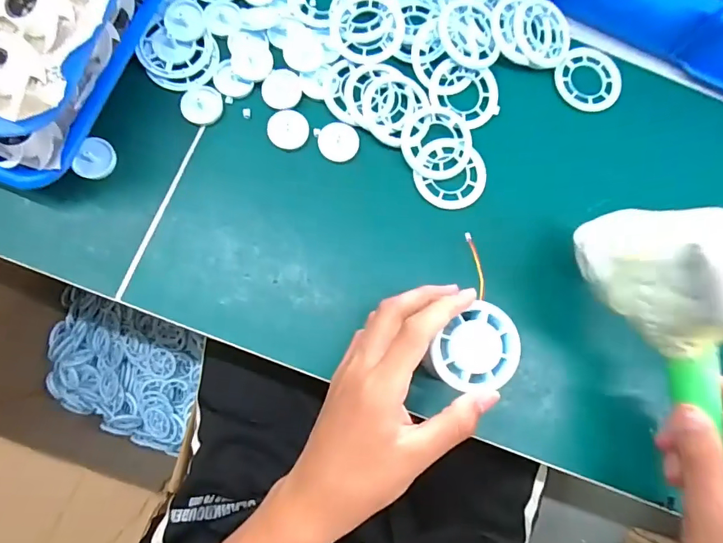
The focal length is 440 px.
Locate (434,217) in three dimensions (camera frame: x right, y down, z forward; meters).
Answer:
(0.058, -0.043, 0.355)

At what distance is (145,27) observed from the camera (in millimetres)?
340

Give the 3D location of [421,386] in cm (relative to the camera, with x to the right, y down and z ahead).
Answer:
(4.4, 8.4, 32.4)

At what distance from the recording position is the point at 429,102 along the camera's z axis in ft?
1.178

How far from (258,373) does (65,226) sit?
23.7 centimetres

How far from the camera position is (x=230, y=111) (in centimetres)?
34.9

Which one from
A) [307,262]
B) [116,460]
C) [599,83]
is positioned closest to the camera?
[307,262]

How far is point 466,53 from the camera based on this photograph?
363 millimetres

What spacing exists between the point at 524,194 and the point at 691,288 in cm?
16.1

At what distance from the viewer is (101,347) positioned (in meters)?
0.850

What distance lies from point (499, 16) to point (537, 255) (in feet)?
0.654

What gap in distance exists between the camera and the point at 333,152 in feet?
1.142

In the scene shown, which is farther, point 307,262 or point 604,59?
point 604,59

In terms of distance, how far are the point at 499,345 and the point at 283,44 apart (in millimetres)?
283

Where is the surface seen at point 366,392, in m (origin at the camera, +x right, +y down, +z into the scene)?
(0.003, 0.070, 0.256)

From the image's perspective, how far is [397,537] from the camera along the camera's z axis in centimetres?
43.5

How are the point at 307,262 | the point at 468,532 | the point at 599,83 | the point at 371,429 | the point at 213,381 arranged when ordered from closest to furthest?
the point at 371,429 < the point at 307,262 < the point at 599,83 < the point at 468,532 < the point at 213,381

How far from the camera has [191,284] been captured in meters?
0.327

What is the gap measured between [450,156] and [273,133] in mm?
141

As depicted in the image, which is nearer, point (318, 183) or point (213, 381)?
point (318, 183)

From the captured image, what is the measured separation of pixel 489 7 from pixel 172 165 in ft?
0.943

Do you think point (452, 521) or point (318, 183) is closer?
point (318, 183)

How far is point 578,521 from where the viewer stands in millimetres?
1052
